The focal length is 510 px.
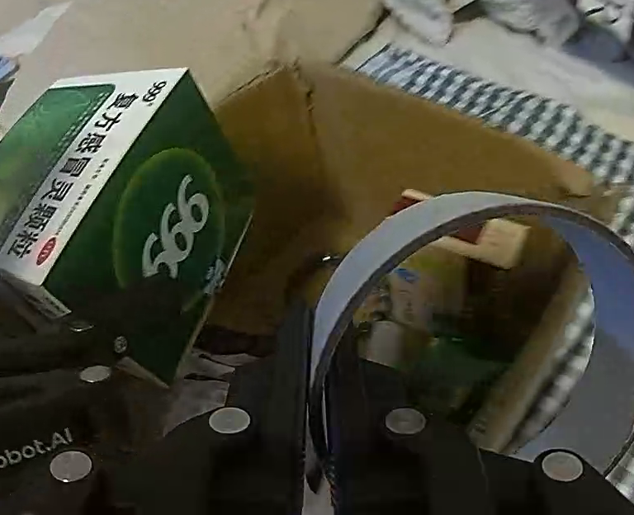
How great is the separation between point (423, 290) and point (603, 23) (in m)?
0.327

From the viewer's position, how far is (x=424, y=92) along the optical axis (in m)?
0.497

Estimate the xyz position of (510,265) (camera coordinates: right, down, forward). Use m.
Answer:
(0.094, 0.006, 0.238)

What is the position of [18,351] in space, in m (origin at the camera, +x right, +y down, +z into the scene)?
(-0.076, 0.027, 0.114)

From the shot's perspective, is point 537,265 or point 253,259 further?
point 253,259

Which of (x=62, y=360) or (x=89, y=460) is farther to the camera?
(x=62, y=360)

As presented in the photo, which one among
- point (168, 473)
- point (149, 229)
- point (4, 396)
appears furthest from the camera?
point (149, 229)

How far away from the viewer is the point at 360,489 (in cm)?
7.4

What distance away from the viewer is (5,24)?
2.749 feet

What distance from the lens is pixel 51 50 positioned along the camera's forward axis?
503 mm

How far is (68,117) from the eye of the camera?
16.4cm

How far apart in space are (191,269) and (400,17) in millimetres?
511

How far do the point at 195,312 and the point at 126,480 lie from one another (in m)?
0.112

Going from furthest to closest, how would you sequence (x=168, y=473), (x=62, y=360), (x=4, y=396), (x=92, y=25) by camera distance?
(x=92, y=25), (x=62, y=360), (x=4, y=396), (x=168, y=473)

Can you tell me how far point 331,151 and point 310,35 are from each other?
230 millimetres

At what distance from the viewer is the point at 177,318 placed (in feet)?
0.549

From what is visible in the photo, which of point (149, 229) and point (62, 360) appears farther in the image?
point (149, 229)

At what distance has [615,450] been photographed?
125mm

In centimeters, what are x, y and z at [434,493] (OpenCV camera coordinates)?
(1.7, 3.5, 6.7)

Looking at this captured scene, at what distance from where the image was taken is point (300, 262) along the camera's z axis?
1.269 ft

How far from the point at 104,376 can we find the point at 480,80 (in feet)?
1.609

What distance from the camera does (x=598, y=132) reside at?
0.415 meters

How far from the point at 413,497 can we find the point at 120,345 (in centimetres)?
9.9
